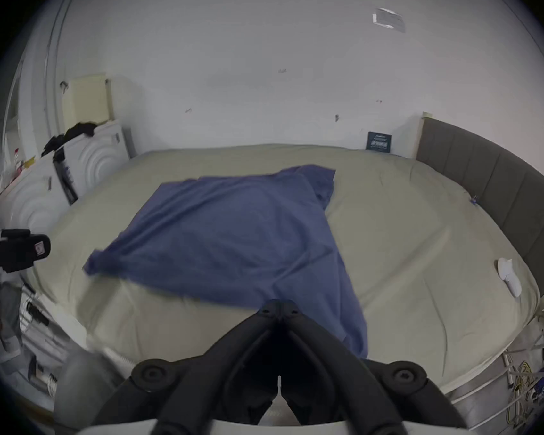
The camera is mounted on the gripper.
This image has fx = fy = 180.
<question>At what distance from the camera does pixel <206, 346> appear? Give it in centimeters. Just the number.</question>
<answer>20.2</answer>
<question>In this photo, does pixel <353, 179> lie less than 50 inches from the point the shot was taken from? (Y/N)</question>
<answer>Y.</answer>
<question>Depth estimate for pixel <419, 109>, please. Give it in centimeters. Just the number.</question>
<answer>80.3</answer>
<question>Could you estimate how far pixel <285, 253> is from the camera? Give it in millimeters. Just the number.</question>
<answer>337</answer>
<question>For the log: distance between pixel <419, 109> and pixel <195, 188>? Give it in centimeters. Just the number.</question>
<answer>140.2</answer>
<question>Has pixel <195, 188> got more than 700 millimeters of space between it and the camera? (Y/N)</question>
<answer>N.</answer>
